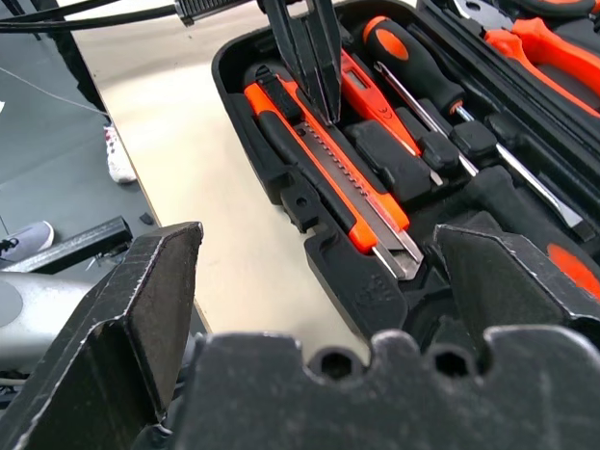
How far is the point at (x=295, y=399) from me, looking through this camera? Somewhere near 4.5 centimeters.
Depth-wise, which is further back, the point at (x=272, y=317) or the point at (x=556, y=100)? I'd go with the point at (x=556, y=100).
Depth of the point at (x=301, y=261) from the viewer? Looks like 18.5 centimeters.
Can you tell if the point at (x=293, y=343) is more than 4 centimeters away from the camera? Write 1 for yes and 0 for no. 1
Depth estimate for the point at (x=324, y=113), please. Somewhere near 20.4 centimeters.
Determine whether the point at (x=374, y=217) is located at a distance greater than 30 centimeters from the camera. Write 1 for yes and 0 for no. 0
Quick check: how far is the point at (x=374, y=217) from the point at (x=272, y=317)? Best guess: 6.7 centimeters.
